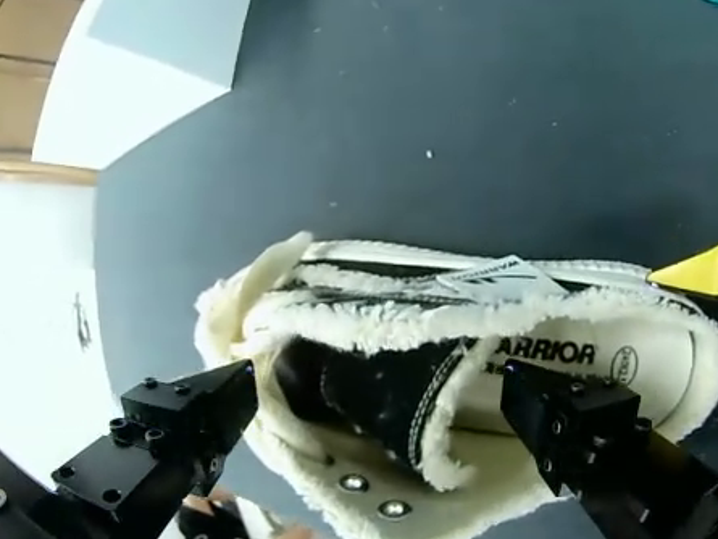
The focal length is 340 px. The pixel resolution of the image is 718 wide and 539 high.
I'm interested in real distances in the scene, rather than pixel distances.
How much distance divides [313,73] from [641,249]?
0.220m

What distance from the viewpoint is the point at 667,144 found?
0.103 metres

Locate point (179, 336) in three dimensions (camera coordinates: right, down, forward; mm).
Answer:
(-174, 66, 293)

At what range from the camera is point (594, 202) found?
126 millimetres

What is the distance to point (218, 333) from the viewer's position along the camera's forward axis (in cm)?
12.7

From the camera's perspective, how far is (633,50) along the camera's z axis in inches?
4.08

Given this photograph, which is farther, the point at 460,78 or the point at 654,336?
the point at 460,78

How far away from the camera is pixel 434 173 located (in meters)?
0.165

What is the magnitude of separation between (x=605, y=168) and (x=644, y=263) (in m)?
0.048

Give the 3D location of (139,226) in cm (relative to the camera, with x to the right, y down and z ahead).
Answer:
(-25.7, -4.6, 33.6)

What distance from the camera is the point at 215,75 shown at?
0.230 m

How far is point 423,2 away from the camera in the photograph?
0.160m

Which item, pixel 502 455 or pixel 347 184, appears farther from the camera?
pixel 347 184

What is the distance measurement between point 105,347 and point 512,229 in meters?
0.599

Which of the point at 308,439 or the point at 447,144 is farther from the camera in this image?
the point at 447,144

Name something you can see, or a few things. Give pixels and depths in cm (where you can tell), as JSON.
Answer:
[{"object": "black tongue", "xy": [391, 392]}, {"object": "cream insole", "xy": [625, 359], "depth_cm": 10.0}]

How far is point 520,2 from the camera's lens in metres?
0.131

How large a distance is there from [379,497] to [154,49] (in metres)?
0.289
